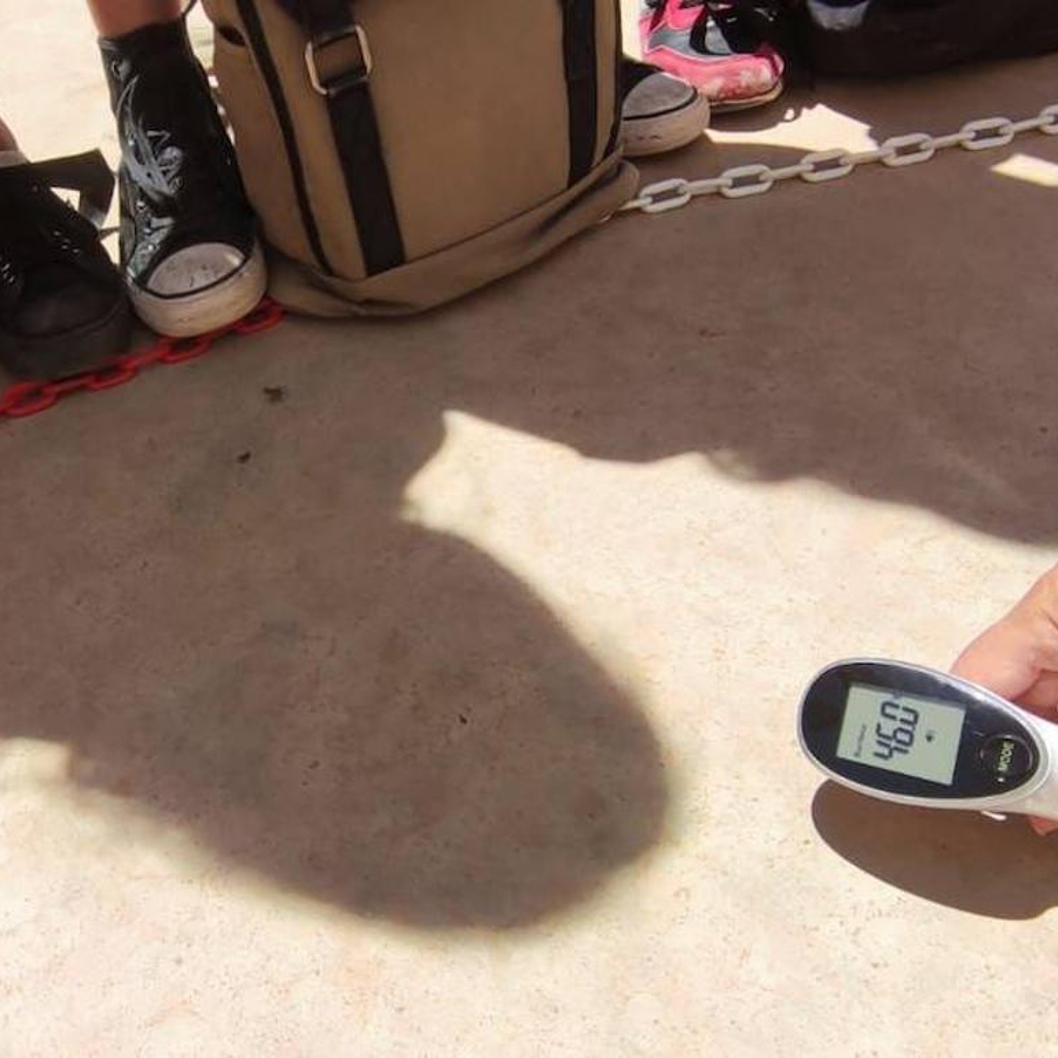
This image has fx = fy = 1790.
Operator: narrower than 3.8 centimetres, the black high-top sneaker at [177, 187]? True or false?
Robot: false
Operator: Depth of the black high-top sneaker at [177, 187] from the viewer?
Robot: around 118.4 centimetres
